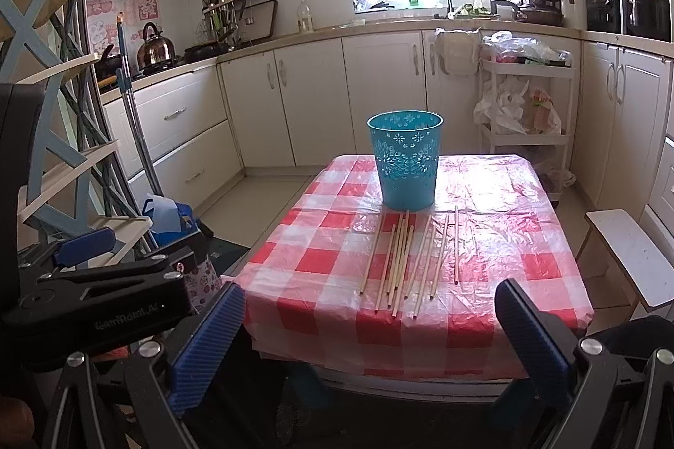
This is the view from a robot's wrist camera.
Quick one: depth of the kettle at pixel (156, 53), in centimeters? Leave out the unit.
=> 124.9
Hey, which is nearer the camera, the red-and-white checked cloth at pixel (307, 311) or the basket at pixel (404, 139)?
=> red-and-white checked cloth
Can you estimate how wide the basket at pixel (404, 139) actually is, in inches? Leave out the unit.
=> 4.2
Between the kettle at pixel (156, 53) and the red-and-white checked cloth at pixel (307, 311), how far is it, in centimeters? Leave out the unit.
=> 170.6
